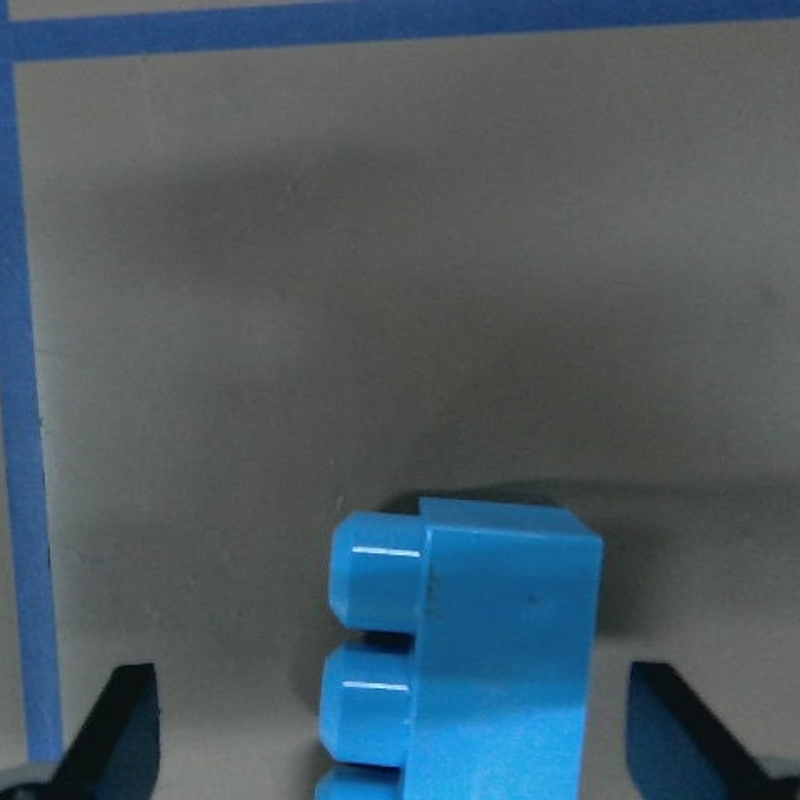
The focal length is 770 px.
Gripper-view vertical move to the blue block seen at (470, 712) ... down
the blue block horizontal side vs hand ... right
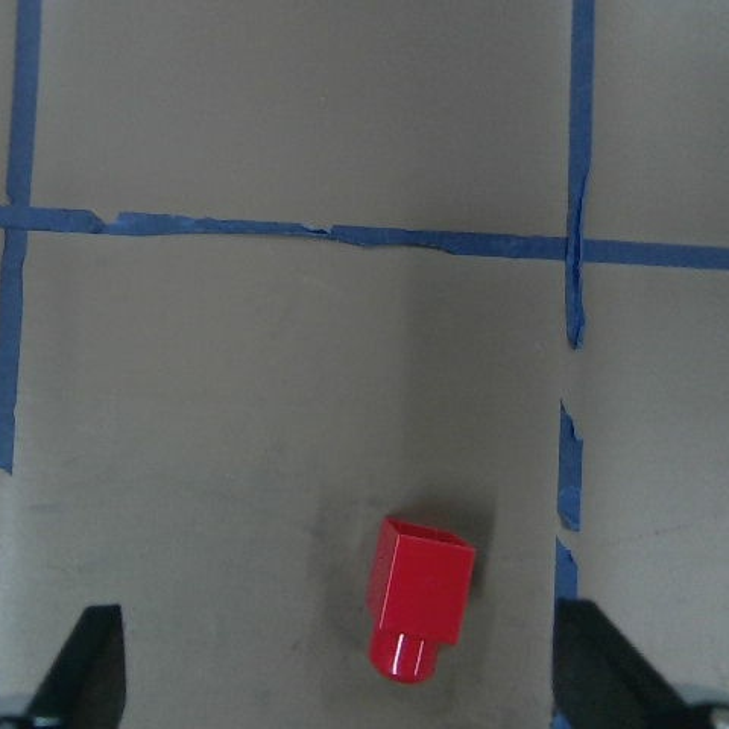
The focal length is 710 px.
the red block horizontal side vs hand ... right
